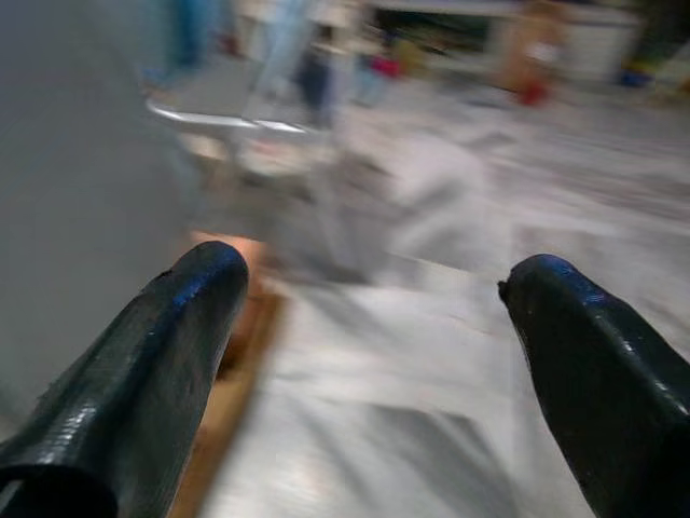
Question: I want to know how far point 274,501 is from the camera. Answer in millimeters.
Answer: 773 millimeters

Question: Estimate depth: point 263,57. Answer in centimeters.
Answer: 91.6 centimeters

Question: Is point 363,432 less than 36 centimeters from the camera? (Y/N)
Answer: N

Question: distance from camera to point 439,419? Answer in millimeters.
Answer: 862 millimeters

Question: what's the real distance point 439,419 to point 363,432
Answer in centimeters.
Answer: 15.1 centimeters

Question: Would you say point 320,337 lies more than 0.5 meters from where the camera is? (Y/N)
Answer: Y

